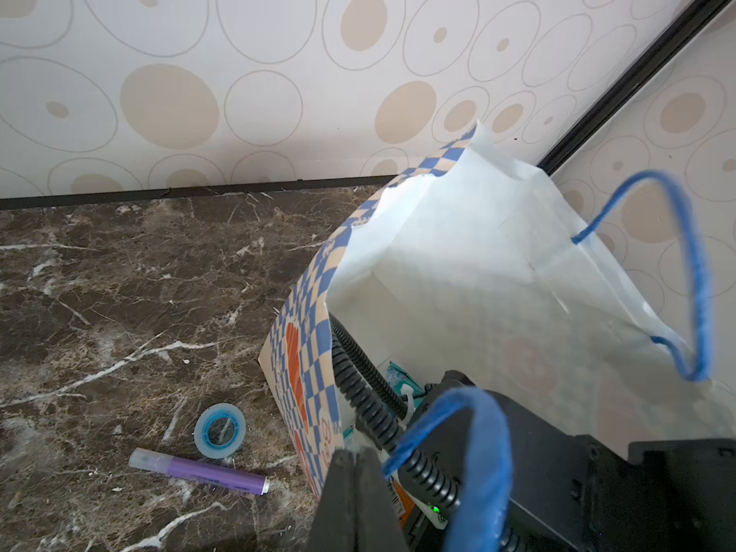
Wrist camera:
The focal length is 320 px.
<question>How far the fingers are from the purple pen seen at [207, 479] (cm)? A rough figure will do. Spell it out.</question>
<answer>twenty-nine centimetres</answer>
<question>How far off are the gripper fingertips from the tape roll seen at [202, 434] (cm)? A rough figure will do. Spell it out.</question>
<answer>twenty-nine centimetres</answer>
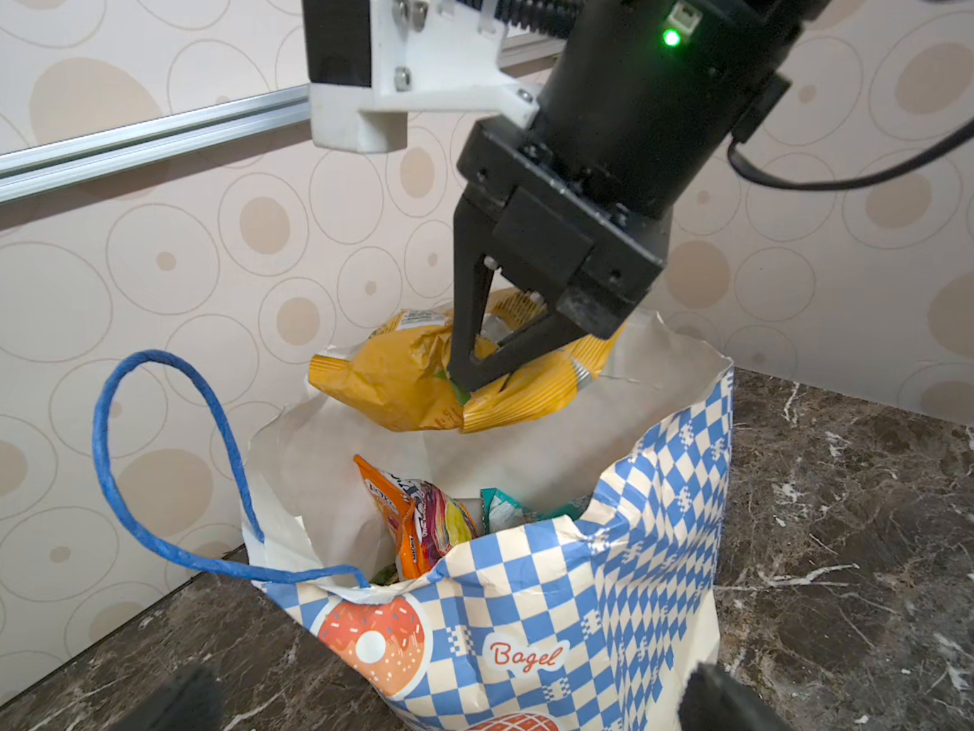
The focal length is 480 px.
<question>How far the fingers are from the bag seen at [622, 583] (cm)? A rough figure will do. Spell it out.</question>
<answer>fifteen centimetres</answer>
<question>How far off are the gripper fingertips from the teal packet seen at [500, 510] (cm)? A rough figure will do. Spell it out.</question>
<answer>thirty-eight centimetres</answer>
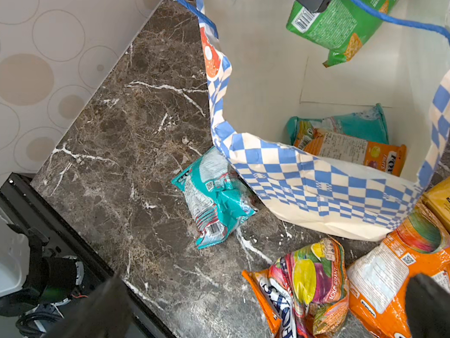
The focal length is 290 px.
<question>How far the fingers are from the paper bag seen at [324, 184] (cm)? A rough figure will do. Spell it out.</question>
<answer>twelve centimetres</answer>
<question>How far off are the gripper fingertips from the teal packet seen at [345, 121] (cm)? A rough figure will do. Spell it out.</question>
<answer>thirty-eight centimetres</answer>
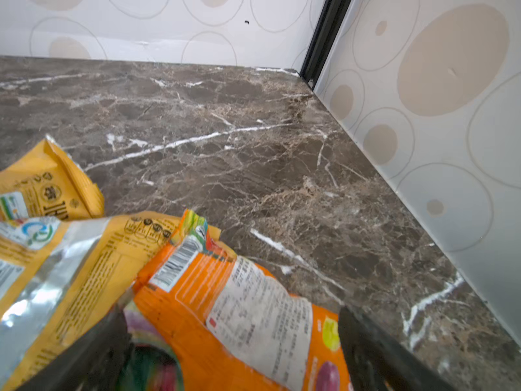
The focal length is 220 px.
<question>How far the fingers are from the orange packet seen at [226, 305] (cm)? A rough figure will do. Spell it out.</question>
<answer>two centimetres</answer>
